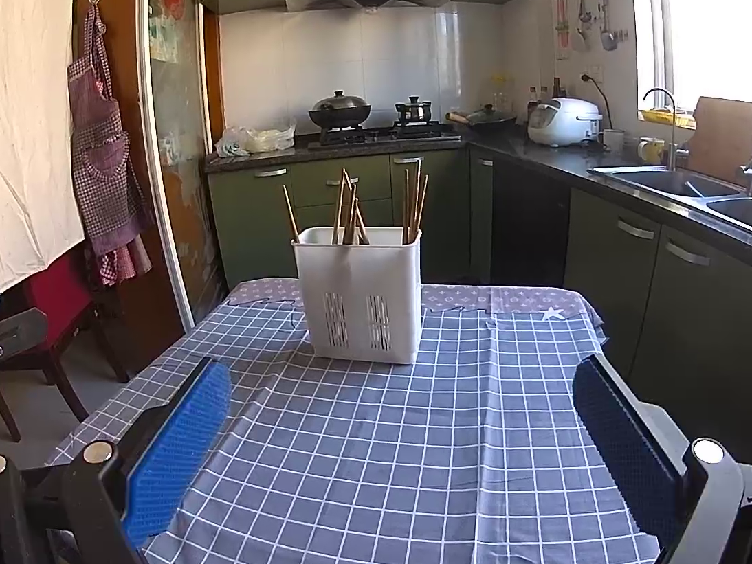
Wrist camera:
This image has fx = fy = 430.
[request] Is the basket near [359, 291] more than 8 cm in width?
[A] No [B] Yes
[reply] [B] Yes
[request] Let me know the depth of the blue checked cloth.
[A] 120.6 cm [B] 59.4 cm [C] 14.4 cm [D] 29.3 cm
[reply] [D] 29.3 cm
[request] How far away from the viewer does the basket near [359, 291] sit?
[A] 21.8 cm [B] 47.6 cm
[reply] [B] 47.6 cm
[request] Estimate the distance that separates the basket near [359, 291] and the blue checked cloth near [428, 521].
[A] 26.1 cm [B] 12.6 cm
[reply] [A] 26.1 cm
